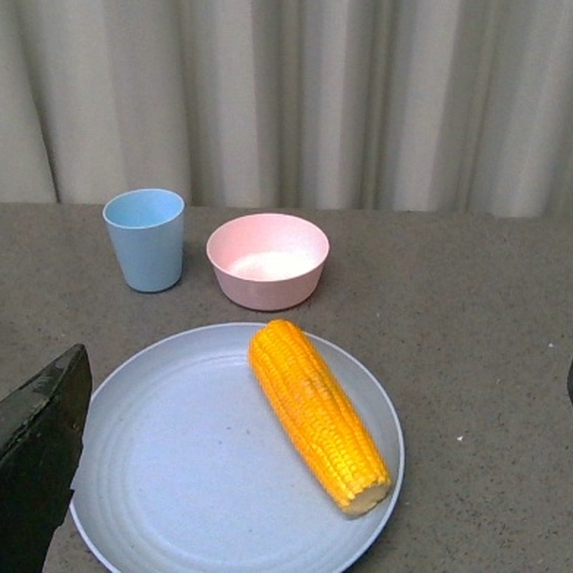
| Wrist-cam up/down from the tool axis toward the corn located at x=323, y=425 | Down. |
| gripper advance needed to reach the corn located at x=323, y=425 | 188mm. |
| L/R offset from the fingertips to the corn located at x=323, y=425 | 25mm right. |
